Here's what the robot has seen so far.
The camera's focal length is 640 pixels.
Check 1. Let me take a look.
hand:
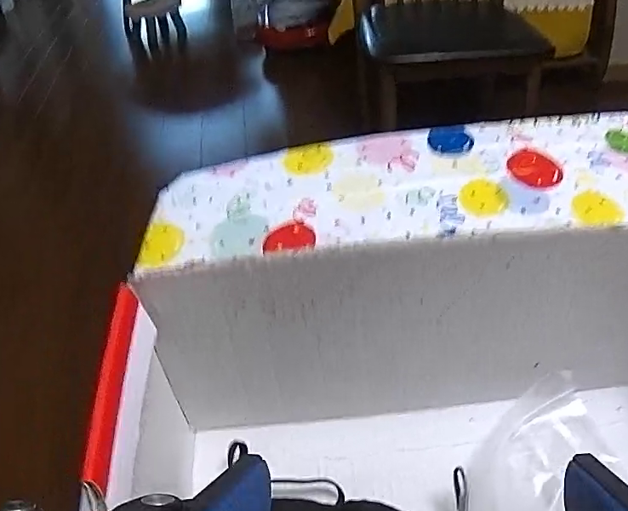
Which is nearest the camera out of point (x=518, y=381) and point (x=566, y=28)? Point (x=518, y=381).
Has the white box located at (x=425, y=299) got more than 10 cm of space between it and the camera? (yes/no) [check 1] Yes.
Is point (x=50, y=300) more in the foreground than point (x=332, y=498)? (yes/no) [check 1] No.
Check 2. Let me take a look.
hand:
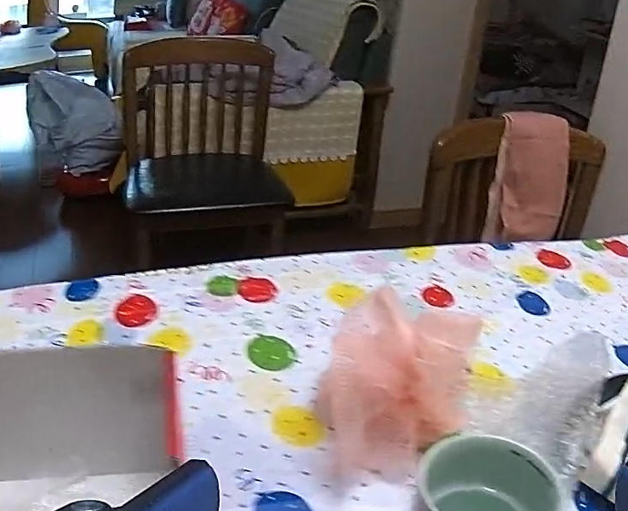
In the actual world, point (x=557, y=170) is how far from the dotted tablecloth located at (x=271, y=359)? 90.5 cm.
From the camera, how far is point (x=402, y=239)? 236.0 cm.
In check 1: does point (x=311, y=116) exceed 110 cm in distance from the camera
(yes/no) Yes.
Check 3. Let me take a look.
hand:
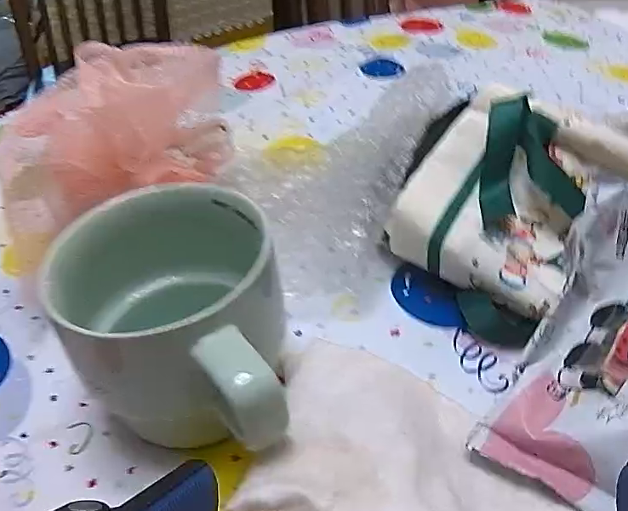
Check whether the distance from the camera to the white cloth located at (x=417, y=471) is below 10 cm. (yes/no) No.
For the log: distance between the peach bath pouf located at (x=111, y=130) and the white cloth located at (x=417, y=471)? 21.2 cm.
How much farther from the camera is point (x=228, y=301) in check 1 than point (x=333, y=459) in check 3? 7.0 cm.
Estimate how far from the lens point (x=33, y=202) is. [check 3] 29.2 cm.
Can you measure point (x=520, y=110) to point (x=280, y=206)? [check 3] 14.1 cm.
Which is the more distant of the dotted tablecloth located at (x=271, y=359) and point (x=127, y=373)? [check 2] The dotted tablecloth located at (x=271, y=359).
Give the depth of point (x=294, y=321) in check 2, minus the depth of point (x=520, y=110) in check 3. 29.8 cm.
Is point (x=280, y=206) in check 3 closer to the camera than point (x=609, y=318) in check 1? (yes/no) No.
